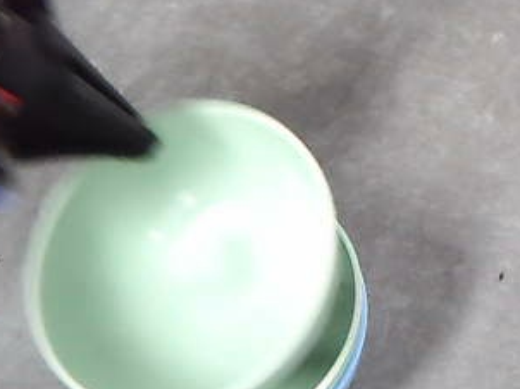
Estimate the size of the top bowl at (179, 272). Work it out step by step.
True size ≈ 12.9 cm
Opposite edges: (52, 366), (319, 168)
Apparent size = sqrt((319 - 52)^2 + (366 - 168)^2) = 332 px
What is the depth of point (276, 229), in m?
0.346
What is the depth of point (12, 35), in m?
0.292
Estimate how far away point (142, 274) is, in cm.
34.8
